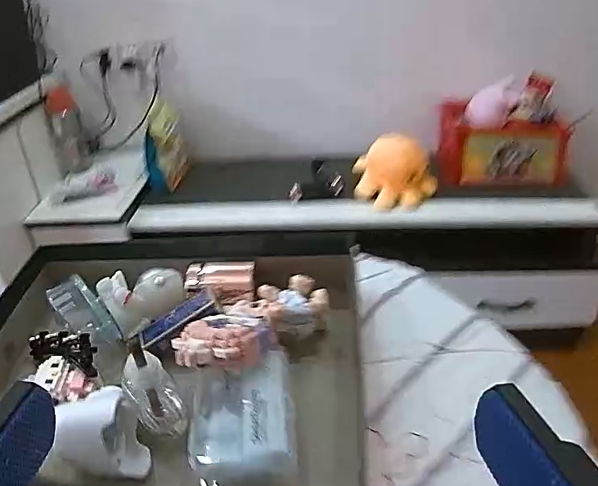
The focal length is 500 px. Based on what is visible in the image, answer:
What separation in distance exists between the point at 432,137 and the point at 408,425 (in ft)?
3.95

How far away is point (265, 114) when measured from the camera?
54.64 inches

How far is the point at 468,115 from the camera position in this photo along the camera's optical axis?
1214mm

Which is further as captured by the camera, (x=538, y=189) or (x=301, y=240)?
(x=538, y=189)

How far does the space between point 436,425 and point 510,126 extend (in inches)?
40.73

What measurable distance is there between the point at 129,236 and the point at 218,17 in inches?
24.64

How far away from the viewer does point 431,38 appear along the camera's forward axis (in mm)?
1243

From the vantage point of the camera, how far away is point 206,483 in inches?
10.64

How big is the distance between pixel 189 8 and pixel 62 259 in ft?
3.44

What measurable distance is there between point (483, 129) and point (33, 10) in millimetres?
1297

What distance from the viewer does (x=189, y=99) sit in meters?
1.38

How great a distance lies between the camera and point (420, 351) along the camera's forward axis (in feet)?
1.16

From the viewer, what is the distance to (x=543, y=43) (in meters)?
1.21

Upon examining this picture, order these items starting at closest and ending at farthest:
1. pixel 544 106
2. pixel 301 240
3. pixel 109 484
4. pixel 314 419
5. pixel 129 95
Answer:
pixel 109 484, pixel 314 419, pixel 301 240, pixel 544 106, pixel 129 95

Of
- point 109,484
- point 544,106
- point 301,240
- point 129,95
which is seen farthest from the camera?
point 129,95

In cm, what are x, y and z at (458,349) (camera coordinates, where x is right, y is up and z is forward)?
(11.7, -7.7, 34.9)

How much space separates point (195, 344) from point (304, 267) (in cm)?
14.2

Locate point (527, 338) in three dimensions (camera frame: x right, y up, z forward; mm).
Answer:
(618, -254, 1247)

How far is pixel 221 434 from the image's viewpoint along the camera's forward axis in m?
0.27

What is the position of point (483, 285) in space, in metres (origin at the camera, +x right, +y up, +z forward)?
(0.450, -0.103, 1.167)

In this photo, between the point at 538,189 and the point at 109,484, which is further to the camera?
the point at 538,189

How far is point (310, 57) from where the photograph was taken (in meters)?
1.30

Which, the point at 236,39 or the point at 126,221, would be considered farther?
the point at 236,39
